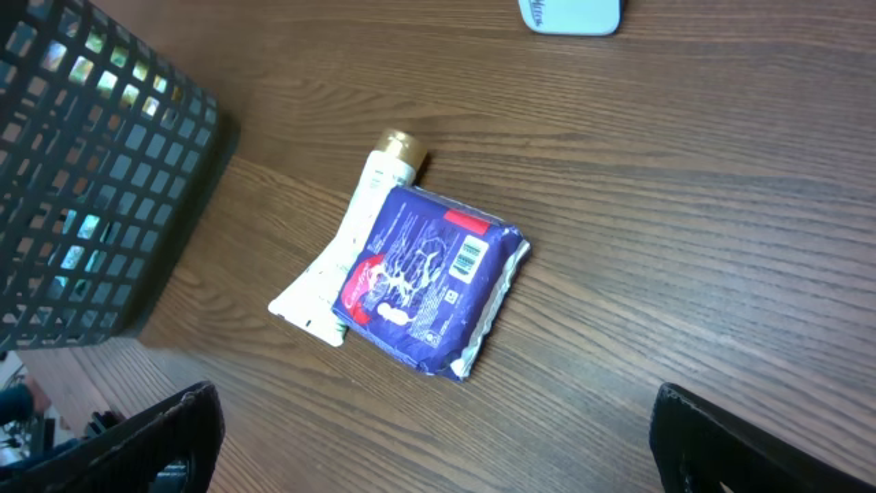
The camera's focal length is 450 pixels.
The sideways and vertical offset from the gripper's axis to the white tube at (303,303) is 12 centimeters to the left and 15 centimeters down.
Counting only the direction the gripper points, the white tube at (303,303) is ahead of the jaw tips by 28 centimeters.
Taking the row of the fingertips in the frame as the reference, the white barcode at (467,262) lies above it.
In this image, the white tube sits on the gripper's left.
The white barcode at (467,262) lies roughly 24 centimeters from the fingertips.
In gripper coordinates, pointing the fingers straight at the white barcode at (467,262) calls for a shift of 2 centimeters to the right and 8 centimeters down.
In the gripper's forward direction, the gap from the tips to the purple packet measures 23 centimeters.
